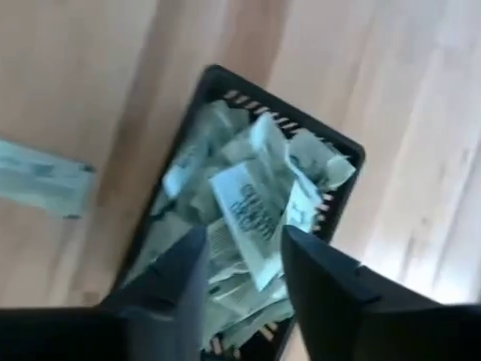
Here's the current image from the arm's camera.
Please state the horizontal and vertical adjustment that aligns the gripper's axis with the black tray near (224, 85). left by 6 mm, up by 43 mm
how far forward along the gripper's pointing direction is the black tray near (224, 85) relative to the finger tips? roughly 84 mm
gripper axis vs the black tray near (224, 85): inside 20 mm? no
